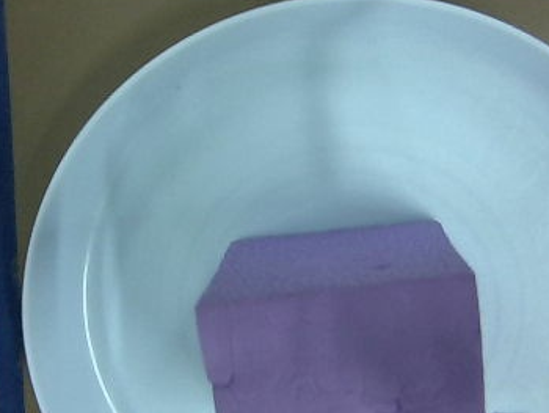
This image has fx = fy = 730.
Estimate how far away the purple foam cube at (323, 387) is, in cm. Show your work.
Actual size ≈ 5.8 cm
Opposite edges: (213, 396), (482, 376)
Size in pixels = √((482 − 213)² + (396 − 376)²) = 270 px
Distance from the camera = focal length × actual size ÷ size in pixels = 730 × 5.8 ÷ 270 = 15.7 cm
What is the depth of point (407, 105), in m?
0.202
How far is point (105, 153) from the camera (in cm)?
20.2
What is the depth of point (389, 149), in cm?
20.6
